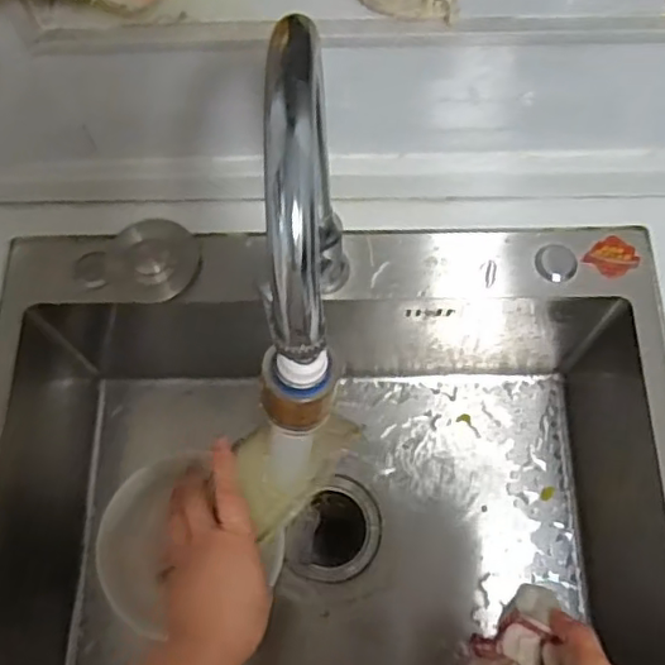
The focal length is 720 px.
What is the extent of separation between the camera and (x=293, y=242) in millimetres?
308

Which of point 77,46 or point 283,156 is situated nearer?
point 283,156

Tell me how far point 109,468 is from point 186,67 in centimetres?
45.9

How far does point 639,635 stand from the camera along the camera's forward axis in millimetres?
605

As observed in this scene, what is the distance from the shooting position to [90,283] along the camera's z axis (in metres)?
0.669

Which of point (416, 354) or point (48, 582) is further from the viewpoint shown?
point (416, 354)

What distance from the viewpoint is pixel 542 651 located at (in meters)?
0.484

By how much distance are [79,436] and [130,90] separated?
1.235 feet

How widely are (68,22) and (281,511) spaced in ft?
1.308

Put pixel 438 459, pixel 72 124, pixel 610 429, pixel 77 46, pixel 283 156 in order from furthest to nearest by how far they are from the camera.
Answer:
pixel 438 459
pixel 610 429
pixel 72 124
pixel 77 46
pixel 283 156

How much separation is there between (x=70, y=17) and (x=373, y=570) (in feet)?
1.933

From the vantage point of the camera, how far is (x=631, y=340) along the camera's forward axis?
2.102 feet

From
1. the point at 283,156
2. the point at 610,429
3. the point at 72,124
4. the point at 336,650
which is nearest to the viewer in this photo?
the point at 283,156

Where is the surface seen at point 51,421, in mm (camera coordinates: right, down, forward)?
(-289, 92, 728)

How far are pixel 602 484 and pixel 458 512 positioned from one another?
151 mm

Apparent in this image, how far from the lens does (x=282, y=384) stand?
36.1cm

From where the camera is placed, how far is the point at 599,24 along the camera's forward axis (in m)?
0.509

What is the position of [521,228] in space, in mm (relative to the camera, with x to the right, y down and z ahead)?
(176, -97, 674)

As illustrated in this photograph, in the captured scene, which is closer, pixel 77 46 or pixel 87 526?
pixel 77 46

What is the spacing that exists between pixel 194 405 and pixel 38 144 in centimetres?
33.5

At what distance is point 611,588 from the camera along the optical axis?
0.666 metres

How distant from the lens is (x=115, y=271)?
25.57 inches

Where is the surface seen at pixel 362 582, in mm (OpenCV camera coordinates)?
(31, 265, 761)
